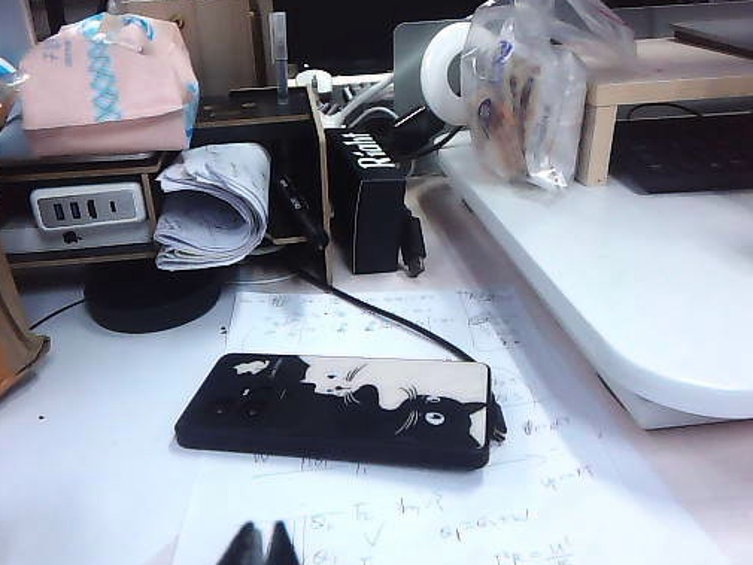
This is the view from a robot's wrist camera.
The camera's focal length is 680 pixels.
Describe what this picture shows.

A cluttered desk holds a phone in a black and white cat-patterned case on handwritten notes, with folded papers, a pink package, a black box and a clear plastic bag behind it.

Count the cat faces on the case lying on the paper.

There are two cat faces on the case.

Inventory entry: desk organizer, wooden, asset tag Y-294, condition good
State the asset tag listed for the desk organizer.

Y-294

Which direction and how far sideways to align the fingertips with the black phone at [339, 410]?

Right 8 millimetres

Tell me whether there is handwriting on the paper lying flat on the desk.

Yes, there is.

